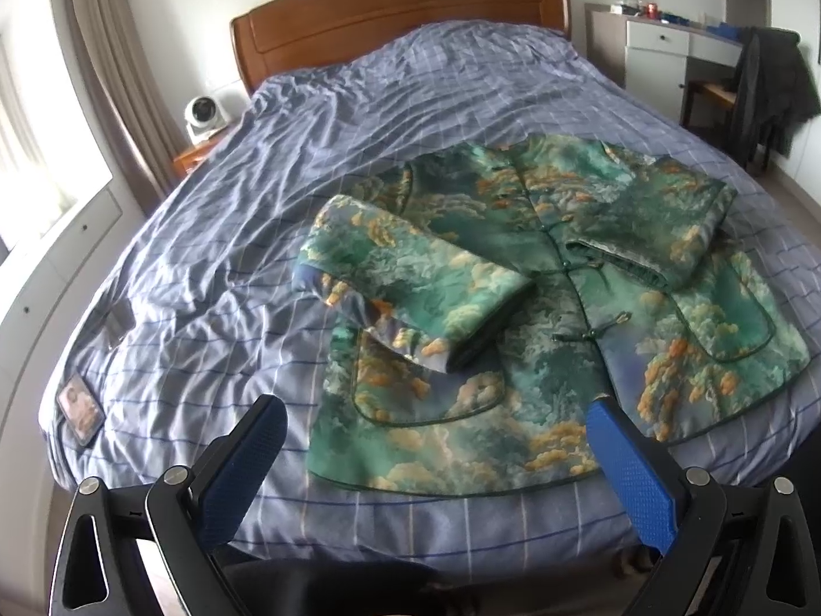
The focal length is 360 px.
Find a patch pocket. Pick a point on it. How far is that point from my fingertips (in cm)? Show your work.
Where the fingertips would meet: at (434, 394), depth: about 13.1 cm
Patch pocket: at (393, 390), depth: about 32.1 cm
Forward = object depth - fingertip depth = 32.1 - 13.1 = 19.0 cm
Right of the fingertips: about -3.7 cm
Down from the fingertips: about 4.7 cm
Total distance = sqrt(forward^2 + right^2 + down^2) = sqrt(19.0^2 + (-3.7)^2 + 4.7^2) = 19.9 cm
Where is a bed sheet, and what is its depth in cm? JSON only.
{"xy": [222, 330], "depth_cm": 44.0}
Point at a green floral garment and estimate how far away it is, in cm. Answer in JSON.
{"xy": [686, 357], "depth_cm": 29.0}
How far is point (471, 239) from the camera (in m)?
0.463
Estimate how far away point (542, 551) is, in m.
0.244
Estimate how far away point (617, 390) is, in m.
0.281
